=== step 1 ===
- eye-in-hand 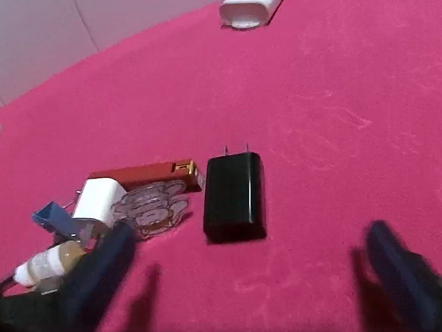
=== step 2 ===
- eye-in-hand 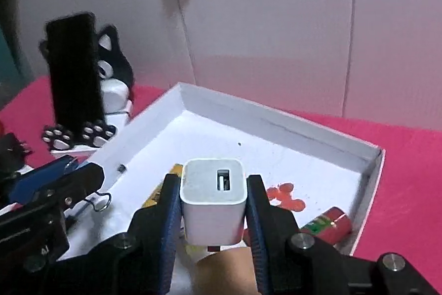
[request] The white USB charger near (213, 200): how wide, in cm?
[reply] 2.3 centimetres
